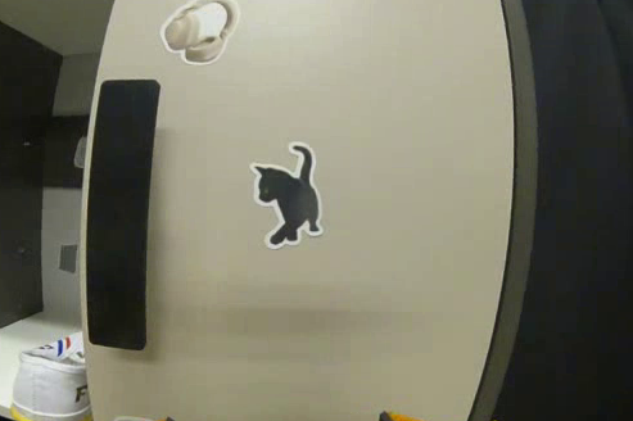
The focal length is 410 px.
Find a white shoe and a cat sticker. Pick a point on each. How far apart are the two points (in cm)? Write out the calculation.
White shoe: pixel (48, 390), depth ≈ 25.0 cm
Cat sticker: pixel (288, 191), depth ≈ 21.5 cm
Offset across the image ≈ 23.9 cm
Depth offset = 25.0 - 21.5 = 3.5 cm
Total distance = √(offset across the image² + depth offset²) = √(23.9² + 3.5²) = 24.2 cm
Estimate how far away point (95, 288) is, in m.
0.180
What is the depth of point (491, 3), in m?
0.207
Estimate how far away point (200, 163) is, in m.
0.213
